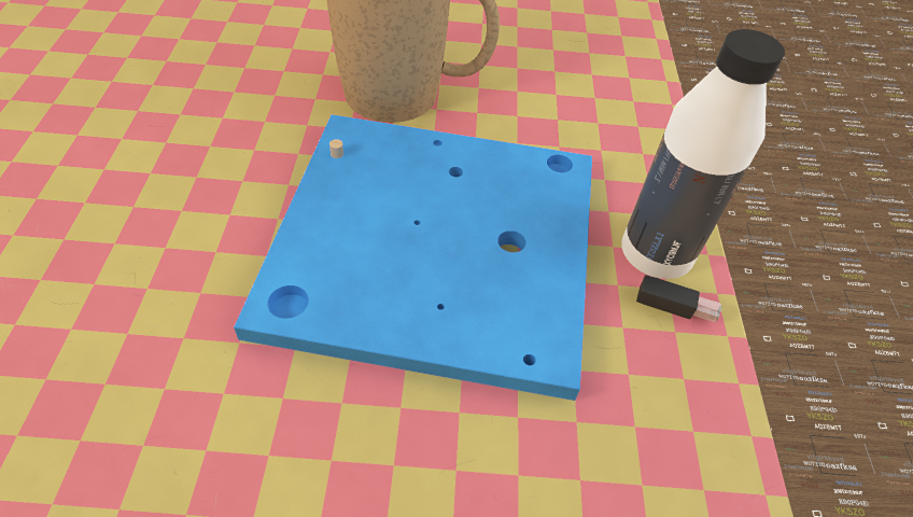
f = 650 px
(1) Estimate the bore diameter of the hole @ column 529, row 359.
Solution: 0.8 centimetres
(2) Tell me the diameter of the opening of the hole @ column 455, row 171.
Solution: 1.1 centimetres
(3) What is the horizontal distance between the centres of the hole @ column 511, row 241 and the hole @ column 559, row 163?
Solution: 8.9 centimetres
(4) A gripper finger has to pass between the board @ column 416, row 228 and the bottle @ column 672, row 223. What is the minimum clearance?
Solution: 2.6 centimetres
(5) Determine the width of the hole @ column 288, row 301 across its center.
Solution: 2.5 centimetres
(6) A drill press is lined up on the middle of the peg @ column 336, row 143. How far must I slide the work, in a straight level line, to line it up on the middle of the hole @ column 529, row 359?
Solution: 21.4 centimetres
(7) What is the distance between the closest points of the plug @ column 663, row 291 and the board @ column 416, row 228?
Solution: 3.6 centimetres
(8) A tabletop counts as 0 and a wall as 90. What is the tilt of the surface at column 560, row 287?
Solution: 0 deg
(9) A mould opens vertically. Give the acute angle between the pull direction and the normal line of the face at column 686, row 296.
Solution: 1 deg
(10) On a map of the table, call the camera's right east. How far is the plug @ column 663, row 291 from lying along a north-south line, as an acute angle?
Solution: 74 deg
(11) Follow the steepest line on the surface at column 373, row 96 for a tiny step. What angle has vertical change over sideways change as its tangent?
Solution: 84 deg
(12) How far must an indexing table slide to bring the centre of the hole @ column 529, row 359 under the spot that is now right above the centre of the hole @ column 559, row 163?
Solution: 17.3 centimetres
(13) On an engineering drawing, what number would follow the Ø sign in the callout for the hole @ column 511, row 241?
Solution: 1.9 centimetres
